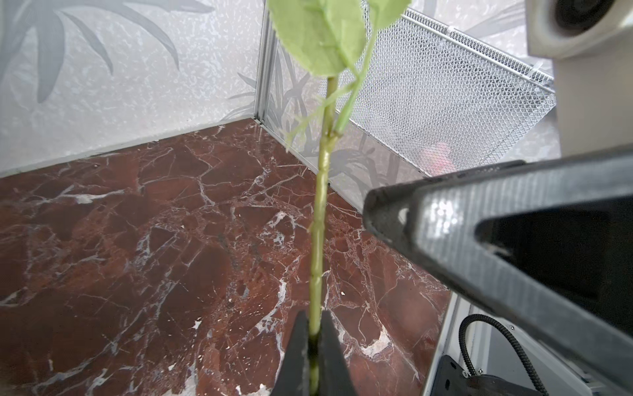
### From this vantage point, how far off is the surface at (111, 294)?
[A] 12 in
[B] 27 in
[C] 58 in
A

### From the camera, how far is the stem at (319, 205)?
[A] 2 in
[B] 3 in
B

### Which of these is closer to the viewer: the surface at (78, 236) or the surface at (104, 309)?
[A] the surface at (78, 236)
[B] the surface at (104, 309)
B

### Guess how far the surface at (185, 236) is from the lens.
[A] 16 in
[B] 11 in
A

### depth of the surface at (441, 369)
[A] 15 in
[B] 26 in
A

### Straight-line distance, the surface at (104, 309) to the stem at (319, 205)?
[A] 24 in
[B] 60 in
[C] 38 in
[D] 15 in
D

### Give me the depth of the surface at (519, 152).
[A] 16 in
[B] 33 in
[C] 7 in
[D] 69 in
A

